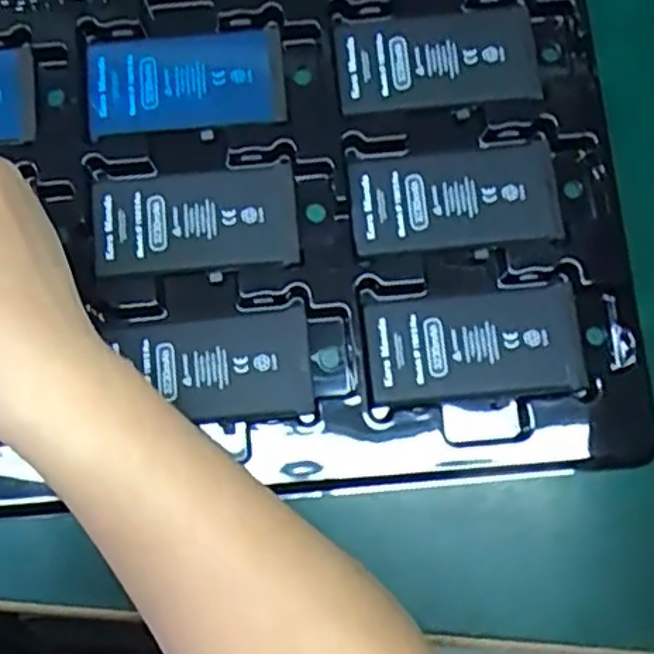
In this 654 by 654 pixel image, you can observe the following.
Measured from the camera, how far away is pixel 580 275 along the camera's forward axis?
0.322 metres

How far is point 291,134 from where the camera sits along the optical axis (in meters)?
0.336

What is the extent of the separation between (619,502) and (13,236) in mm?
245

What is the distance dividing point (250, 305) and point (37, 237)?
0.091 meters

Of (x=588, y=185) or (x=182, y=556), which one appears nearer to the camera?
(x=182, y=556)

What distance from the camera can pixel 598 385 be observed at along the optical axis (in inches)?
12.42

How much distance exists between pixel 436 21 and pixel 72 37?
0.158 metres

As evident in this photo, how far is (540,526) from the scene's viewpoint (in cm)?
31.0

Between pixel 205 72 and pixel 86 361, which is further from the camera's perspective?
pixel 205 72

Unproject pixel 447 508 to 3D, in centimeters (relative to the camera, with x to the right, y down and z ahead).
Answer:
(4.7, 7.1, 30.7)

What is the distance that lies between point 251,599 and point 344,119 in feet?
0.650

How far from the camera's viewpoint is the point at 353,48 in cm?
34.1

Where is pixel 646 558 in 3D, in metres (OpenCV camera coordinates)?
(0.123, 0.090, 0.310)

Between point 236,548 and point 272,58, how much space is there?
21.3 centimetres

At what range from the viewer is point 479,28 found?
1.138ft

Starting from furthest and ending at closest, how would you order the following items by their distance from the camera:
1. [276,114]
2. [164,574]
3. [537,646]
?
[276,114], [537,646], [164,574]

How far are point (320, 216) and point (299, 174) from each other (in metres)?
0.020

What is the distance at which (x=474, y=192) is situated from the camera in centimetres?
33.3

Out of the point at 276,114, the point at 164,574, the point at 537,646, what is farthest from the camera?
the point at 276,114

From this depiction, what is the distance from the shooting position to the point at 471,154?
13.31 inches

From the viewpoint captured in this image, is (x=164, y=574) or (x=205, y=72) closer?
(x=164, y=574)

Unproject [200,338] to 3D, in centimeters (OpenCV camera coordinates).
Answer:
(-5.2, 0.5, 31.8)

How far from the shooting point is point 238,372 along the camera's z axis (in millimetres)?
316
